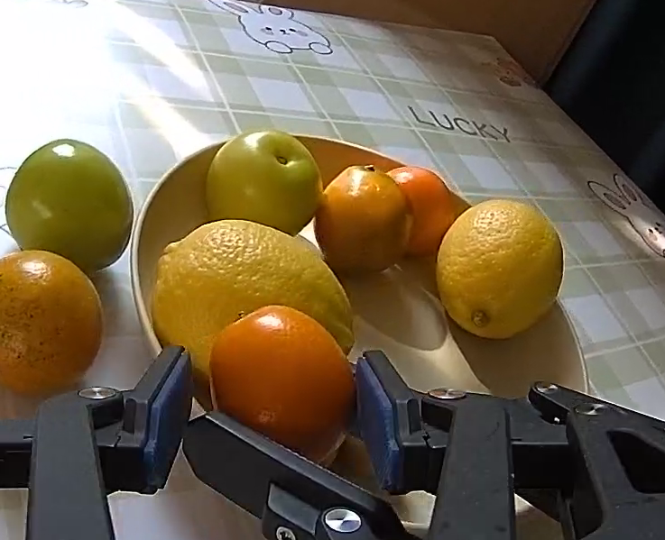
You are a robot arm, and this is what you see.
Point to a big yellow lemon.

(x=252, y=286)

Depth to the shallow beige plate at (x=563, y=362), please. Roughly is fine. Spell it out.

two hundred seventy-nine millimetres

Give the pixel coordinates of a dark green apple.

(x=69, y=202)

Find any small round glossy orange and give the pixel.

(x=282, y=379)

